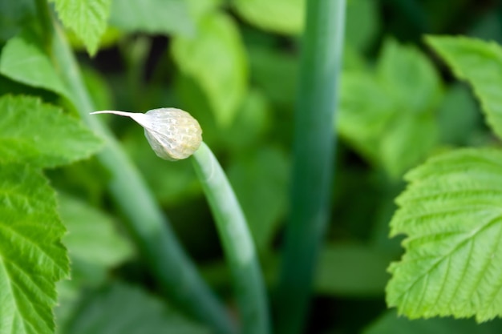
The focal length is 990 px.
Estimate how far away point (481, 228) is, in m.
0.466
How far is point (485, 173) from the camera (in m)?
0.486
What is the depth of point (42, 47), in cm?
49.0
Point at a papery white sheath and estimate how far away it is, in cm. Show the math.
Position in the image: (168, 131)
Edges: (91, 112), (200, 144)
Span in the image = √((200 − 91)² + (144 − 112)²) = 114 px
Actual span ≈ 4.5 cm
Depth = focal length × actual span / span in the image = 990 × 4.5 / 114 = 39.1 cm
